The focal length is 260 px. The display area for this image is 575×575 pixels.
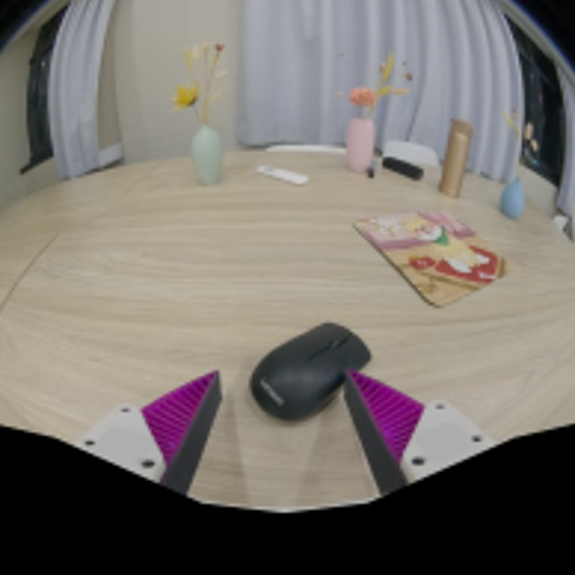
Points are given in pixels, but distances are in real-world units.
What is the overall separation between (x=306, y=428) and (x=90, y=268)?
375 millimetres

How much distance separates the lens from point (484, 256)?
354mm

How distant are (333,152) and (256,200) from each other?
1.527ft

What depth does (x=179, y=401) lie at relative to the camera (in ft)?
0.379

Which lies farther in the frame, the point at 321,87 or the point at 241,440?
the point at 321,87

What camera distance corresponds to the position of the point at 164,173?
0.633m

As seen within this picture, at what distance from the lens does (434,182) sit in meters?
0.628

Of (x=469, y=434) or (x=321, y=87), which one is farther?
(x=321, y=87)

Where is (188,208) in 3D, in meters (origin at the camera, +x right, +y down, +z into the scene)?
(-0.186, -0.146, 0.446)

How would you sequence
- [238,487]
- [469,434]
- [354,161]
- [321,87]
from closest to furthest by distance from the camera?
[469,434], [238,487], [354,161], [321,87]

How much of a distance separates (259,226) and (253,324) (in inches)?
7.56

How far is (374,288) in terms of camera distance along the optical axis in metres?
0.298

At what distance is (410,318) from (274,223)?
0.823ft

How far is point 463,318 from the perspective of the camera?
0.261 m

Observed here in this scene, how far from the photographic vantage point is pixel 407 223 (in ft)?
1.358

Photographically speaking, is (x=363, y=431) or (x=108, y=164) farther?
(x=108, y=164)

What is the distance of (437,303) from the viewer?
0.274 meters

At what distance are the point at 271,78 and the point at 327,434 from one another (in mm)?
1224

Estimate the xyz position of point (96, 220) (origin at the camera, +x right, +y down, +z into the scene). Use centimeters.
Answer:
(-41.5, -14.0, 43.4)

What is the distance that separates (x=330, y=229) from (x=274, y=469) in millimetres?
337

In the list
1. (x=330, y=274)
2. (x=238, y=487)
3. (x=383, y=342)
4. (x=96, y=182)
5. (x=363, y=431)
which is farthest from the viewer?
(x=96, y=182)

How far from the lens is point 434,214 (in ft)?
1.487

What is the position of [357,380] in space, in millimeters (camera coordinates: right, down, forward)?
(42, 57, 146)
